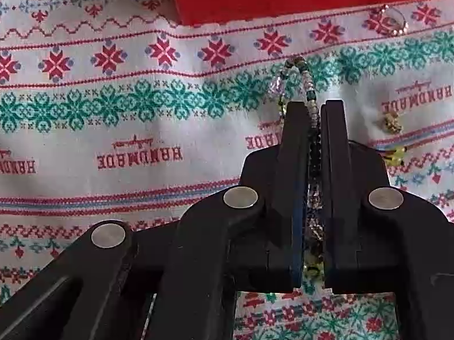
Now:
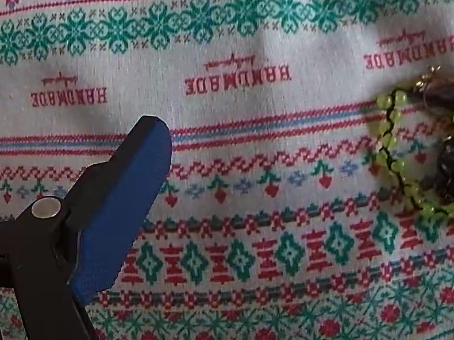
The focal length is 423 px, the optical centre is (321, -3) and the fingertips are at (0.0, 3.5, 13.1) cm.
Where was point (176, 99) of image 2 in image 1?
[91, 172]
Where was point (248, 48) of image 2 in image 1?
[147, 132]
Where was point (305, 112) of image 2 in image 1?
[194, 186]
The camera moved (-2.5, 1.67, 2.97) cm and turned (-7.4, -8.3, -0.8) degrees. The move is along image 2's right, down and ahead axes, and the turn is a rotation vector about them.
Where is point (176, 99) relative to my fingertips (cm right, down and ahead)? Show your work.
In image 1: (91, 172)
Lens distortion: too large to triangulate
Depth ~ 14.9 cm
Right of the camera ~ -5.4 cm
Down from the camera ~ 3.8 cm
Offset = (right, down, depth) - fingertips = (-5.4, 3.8, 14.9) - (0.0, 3.5, 13.1) = (-5.4, 0.3, 1.8) cm
Between the fingers? no
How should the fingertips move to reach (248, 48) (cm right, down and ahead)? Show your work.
In image 1: (147, 132)
Lens distortion: too large to triangulate
Depth ~ 15.7 cm
Right of the camera = (x - centre x) * depth / focal length = (248 - 321) * 15.7 / 423 = -2.7 cm
Down from the camera = (y - centre y) * depth / focal length = (48 - (-3)) * 15.7 / 423 = 1.9 cm
Offset = (right, down, depth) - fingertips = (-2.7, 1.9, 15.7) - (0.0, 3.5, 13.1) = (-2.7, -1.6, 2.6) cm
Between the fingers? no
